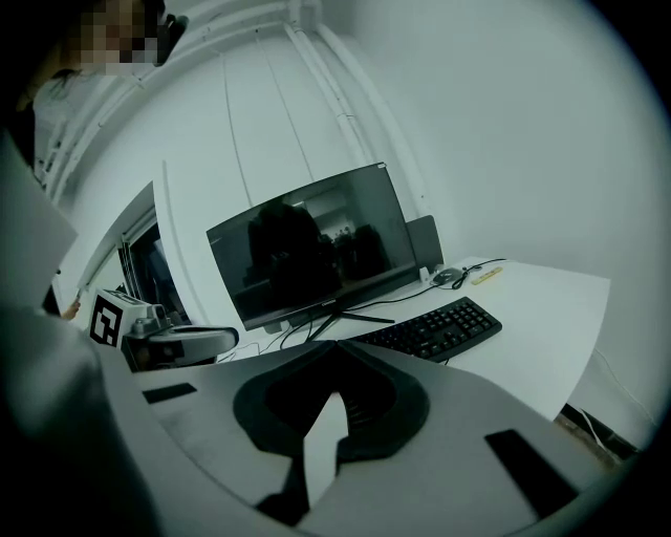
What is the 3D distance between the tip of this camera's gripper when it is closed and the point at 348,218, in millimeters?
408

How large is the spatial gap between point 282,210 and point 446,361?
560 mm

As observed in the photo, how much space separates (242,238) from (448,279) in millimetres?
728

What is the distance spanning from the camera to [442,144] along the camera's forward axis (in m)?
0.59

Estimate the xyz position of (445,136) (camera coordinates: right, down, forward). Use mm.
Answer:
(549, -643, 572)

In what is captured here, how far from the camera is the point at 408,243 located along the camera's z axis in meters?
0.48

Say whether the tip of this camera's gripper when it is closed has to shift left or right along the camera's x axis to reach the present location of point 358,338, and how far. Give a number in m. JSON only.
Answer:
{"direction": "right", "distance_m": 0.064}

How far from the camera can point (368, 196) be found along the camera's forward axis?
1.502 ft

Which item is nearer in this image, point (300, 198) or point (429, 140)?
point (300, 198)

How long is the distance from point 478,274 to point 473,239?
28.8 cm

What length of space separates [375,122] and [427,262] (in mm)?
758

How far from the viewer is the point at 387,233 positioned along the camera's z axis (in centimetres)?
47.4

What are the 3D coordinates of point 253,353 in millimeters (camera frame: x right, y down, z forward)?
(-322, 349, 530)

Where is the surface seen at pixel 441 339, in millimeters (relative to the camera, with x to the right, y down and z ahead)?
(221, 156, 277)

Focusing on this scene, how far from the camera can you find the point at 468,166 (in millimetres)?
556

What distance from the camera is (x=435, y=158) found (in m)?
0.63

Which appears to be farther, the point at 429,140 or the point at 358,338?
the point at 429,140

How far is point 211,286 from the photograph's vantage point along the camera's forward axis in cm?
68.3

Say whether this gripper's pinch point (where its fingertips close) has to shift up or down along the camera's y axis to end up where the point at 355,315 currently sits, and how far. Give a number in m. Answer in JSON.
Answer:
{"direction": "down", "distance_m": 0.124}

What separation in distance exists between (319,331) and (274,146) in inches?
33.52

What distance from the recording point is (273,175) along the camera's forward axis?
0.66 metres

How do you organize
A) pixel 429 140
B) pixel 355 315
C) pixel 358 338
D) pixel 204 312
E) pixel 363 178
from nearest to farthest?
pixel 358 338 < pixel 363 178 < pixel 355 315 < pixel 429 140 < pixel 204 312

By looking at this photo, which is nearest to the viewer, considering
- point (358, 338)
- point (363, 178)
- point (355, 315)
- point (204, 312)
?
point (358, 338)

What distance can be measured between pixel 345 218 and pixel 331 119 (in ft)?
2.08

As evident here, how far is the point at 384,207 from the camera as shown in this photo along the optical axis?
1.520ft

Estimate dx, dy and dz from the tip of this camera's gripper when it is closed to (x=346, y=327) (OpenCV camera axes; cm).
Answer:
(4.3, 15.9, 40.5)
